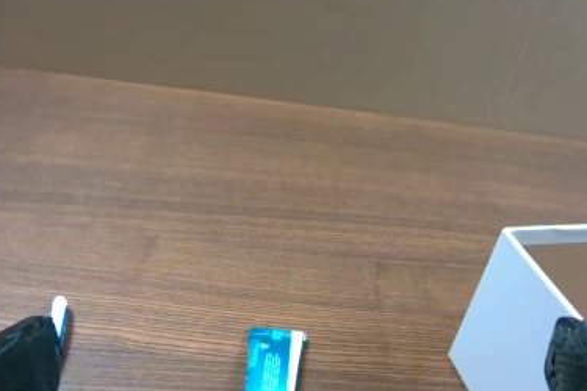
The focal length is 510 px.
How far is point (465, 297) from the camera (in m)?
0.364
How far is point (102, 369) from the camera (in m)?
0.272
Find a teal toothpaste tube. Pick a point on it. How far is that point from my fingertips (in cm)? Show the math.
Where the fingertips would meet: at (301, 342), depth ≈ 9.5 cm
Teal toothpaste tube: at (276, 343), depth ≈ 29.4 cm
Forward = object depth − fingertip depth = 29.4 − 9.5 = 19.9 cm
Right of the fingertips ≈ -1.7 cm
Down from the fingertips ≈ 7.1 cm
Distance = √(forward² + right² + down²) = √(19.9² + (-1.7)² + 7.1²) = 21.2 cm
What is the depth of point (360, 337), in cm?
31.8
